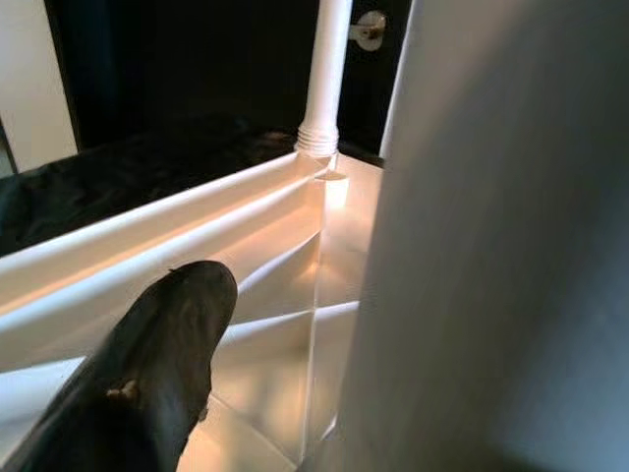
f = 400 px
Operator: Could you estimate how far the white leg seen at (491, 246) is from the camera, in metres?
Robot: ~0.072 metres
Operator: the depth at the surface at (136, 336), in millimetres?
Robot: ~66 millimetres
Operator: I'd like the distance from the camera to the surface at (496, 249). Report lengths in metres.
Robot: ~0.072 metres
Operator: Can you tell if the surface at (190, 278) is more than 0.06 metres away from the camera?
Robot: Yes
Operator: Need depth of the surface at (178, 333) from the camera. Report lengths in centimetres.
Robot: ~7.0 centimetres
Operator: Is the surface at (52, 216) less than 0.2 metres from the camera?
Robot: No
